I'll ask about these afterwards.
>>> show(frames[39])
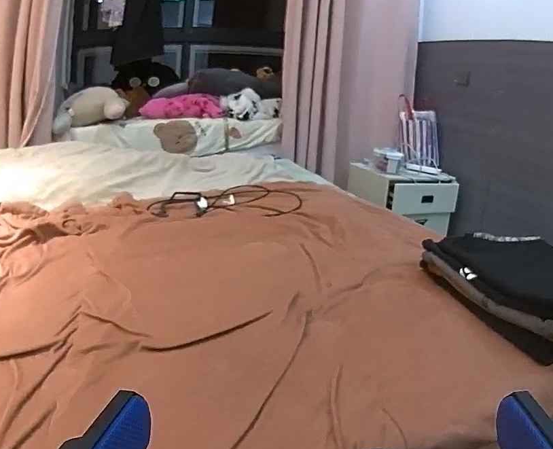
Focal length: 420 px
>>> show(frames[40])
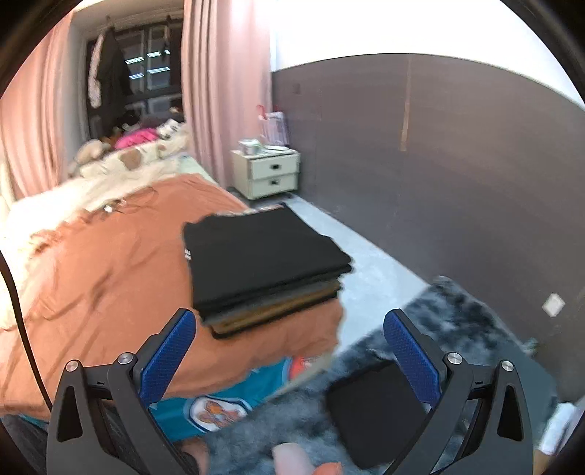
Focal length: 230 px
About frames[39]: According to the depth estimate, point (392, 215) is 3.7 feet from the camera.
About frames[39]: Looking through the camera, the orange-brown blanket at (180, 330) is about 1.8 feet away.
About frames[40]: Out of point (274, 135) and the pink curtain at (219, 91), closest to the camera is the pink curtain at (219, 91).
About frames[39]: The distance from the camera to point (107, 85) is 8.2 feet.
